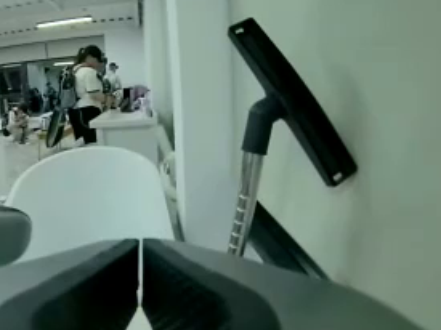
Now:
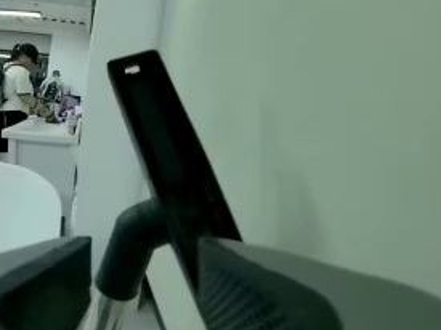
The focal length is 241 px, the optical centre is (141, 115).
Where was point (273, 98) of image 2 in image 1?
[315, 15]
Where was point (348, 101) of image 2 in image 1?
[350, 1]
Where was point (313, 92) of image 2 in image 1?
[333, 3]
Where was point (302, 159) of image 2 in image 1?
[336, 40]
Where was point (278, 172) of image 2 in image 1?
[326, 54]
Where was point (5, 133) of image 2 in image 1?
[92, 124]
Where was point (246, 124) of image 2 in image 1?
[303, 37]
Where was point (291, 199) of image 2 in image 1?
[336, 64]
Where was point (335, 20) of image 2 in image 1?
out of view
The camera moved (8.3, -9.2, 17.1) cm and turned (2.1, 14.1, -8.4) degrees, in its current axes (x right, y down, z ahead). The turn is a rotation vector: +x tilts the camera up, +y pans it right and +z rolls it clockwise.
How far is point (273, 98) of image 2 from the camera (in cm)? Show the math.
Same point in image 1: (315, 15)
Lens distortion: too large to triangulate
Depth ≈ 20.7 cm
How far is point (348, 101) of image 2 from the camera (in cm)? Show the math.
Same point in image 1: (350, 1)
Lens distortion: too large to triangulate
Depth ≈ 13.3 cm
